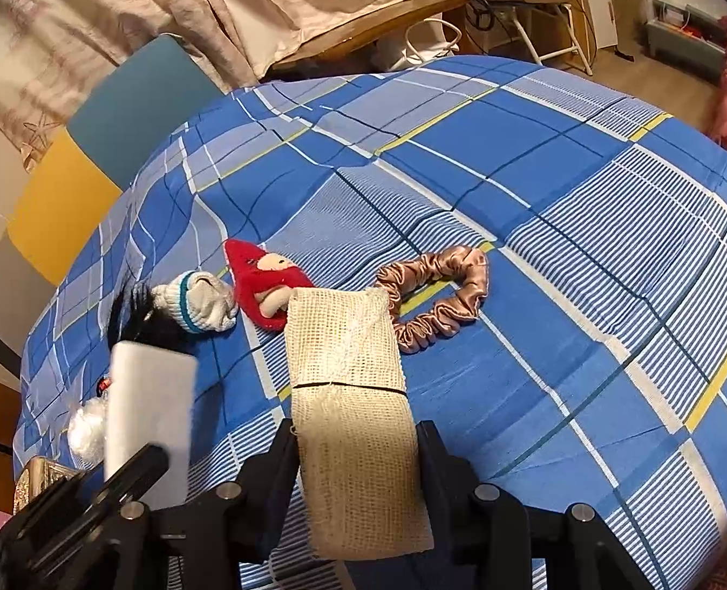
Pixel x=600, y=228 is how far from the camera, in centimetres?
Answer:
17.0
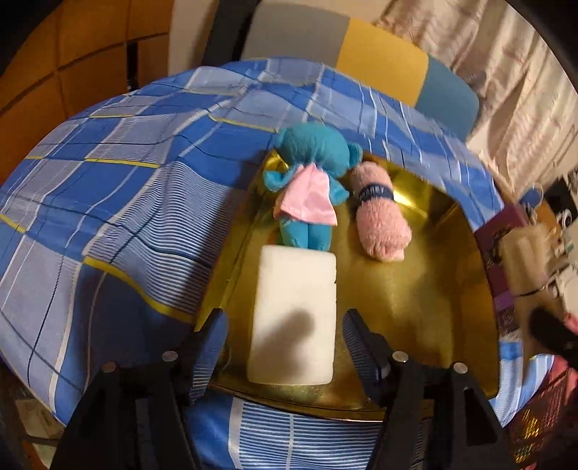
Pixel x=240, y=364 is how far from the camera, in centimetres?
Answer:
14.3
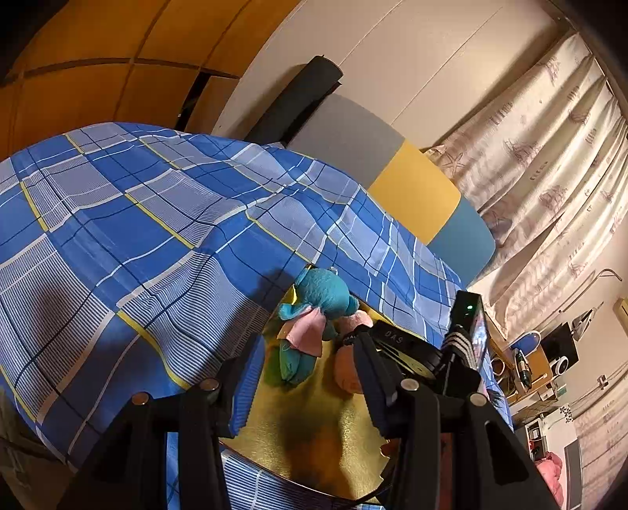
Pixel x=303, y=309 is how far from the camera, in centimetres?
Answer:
28.9
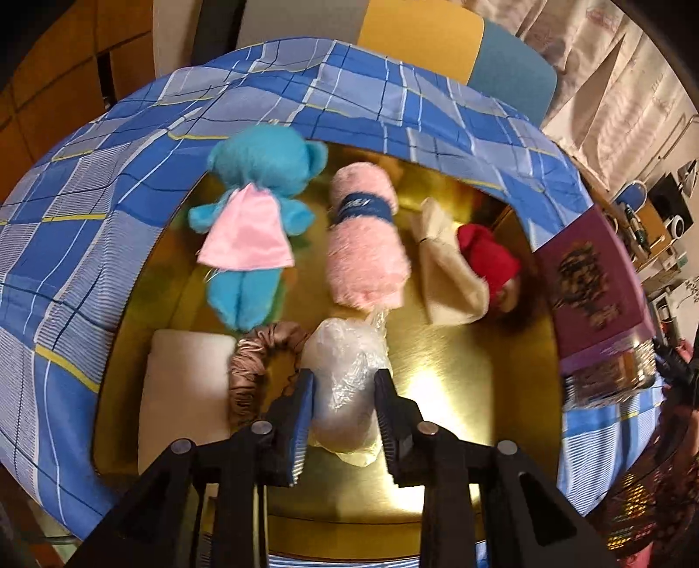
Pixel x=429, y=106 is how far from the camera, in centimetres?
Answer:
42.1
